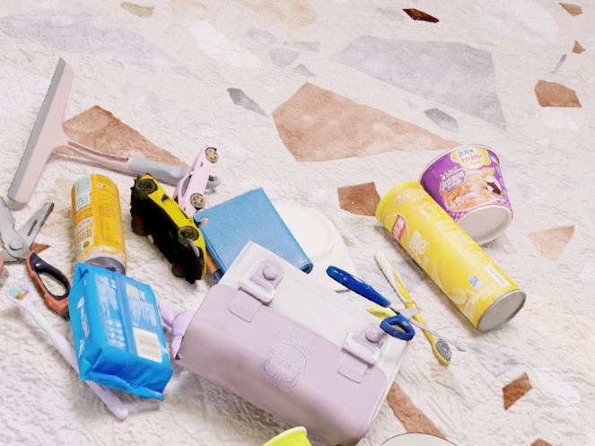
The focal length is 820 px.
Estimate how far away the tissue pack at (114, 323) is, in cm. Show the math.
Opposite edges: (77, 263), (162, 399)
Real size across the view ≈ 16.4 cm
Size in pixels = √((162 - 77)² + (399 - 263)²) = 160 px
Depth = focal length · real size / size in pixels = 820 · 16.4 / 160 = 84.0 cm
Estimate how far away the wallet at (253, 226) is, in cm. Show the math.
Opposite edges: (195, 216), (311, 268)
Real size across the view ≈ 14.8 cm
Size in pixels = √((311 - 195)² + (268 - 216)²) = 127 px
Depth = focal length · real size / size in pixels = 820 · 14.8 / 127 = 95.6 cm
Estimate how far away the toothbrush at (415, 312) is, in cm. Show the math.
Opposite edges: (374, 257), (450, 363)
Real size across the view ≈ 15.7 cm
Size in pixels = √((450 - 374)² + (363 - 257)²) = 130 px
Depth = focal length · real size / size in pixels = 820 · 15.7 / 130 = 99.0 cm
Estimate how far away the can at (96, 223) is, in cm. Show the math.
Opposite edges: (96, 173), (101, 267)
Real size across the view ≈ 10.9 cm
Size in pixels = √((101 - 96)² + (267 - 173)²) = 94 px
Depth = focal length · real size / size in pixels = 820 · 10.9 / 94 = 95.1 cm
